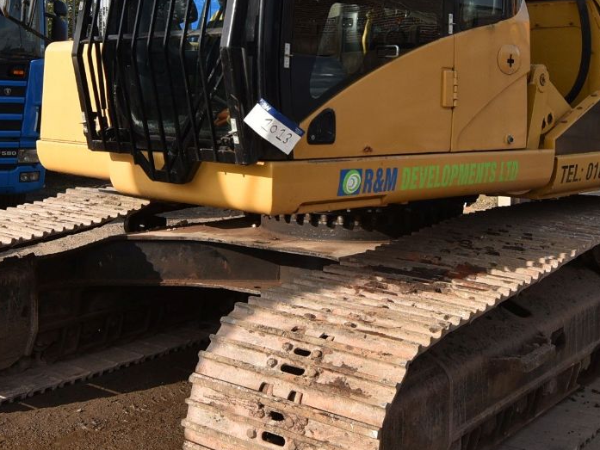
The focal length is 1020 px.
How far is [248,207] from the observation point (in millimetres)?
3734

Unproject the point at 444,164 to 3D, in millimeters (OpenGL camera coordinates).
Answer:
(605, 256, -4269)

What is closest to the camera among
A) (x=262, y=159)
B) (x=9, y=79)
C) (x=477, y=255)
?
(x=262, y=159)

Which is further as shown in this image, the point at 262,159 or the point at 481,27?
the point at 481,27

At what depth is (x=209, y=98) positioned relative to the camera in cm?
371

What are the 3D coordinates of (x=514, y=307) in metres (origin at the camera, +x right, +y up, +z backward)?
(0.97, -0.36, -4.68)

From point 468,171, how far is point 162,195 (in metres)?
1.34

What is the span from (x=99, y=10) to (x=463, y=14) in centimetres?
156

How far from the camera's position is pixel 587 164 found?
538 cm

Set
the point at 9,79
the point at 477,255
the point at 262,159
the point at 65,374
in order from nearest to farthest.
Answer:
the point at 262,159
the point at 477,255
the point at 65,374
the point at 9,79

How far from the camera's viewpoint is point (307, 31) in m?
3.73

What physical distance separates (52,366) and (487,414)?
233 cm

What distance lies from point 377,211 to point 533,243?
73 centimetres

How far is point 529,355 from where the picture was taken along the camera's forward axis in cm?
456

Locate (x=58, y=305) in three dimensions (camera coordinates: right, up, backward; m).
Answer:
(-1.25, -0.41, -5.39)

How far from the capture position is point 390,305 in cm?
380

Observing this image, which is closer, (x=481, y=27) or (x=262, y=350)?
(x=262, y=350)

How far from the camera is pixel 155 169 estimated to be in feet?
13.3

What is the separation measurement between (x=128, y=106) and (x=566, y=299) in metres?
2.41

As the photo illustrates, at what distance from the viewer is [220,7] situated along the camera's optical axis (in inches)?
146

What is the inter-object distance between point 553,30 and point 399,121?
217 centimetres

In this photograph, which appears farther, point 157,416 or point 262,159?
point 157,416

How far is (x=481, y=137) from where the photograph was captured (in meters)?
4.51
